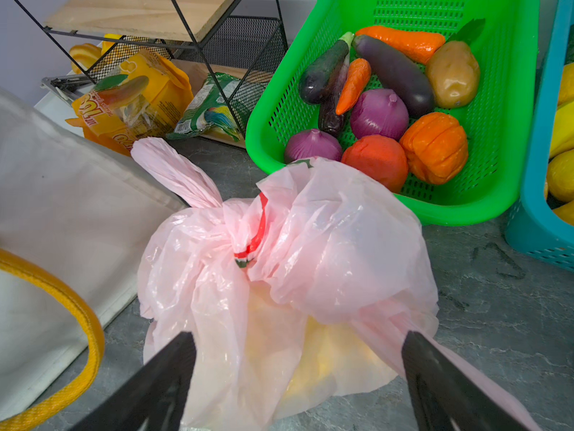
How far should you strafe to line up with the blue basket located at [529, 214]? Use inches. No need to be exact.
Right 7in.

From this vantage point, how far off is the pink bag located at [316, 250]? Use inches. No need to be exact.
5in.

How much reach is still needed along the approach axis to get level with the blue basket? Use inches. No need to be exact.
4in.

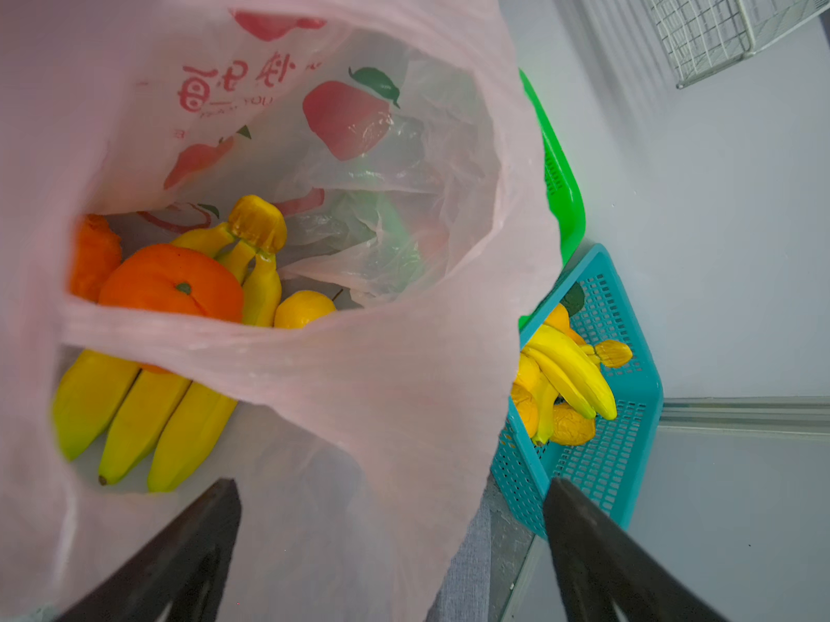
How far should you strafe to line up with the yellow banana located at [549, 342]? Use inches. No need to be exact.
Right 8in.

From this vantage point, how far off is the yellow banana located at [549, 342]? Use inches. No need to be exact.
17in.

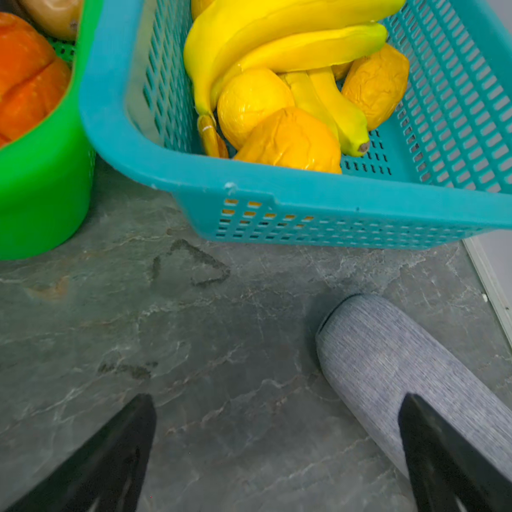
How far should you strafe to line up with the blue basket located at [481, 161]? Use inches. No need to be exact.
Right 6in.

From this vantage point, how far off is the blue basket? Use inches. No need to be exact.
9in.

